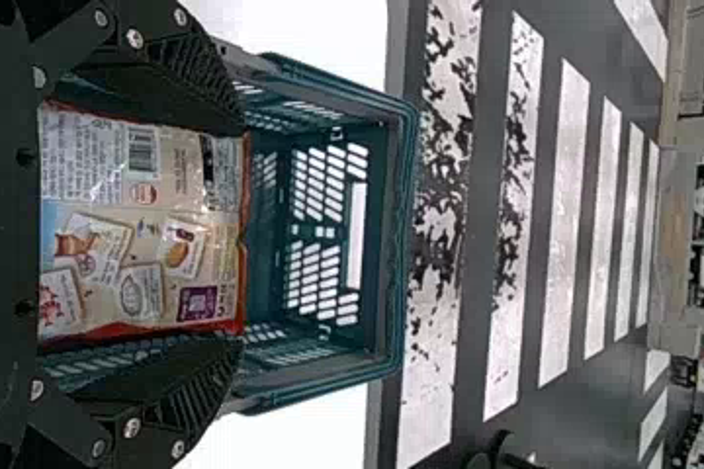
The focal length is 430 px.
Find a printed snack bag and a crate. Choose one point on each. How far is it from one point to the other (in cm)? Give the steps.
Printed snack bag: pixel (143, 196), depth ≈ 28.4 cm
Crate: pixel (333, 131), depth ≈ 37.6 cm
Difference across the image ≈ 13.2 cm
Depth difference = 37.6 − 28.4 = 9.2 cm
Straight-line distance = √(difference across the image² + depth difference²) = √(13.2² + 9.2²) = 16.1 cm
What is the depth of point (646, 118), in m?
4.68
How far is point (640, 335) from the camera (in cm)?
518.8
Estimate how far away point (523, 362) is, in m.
2.68
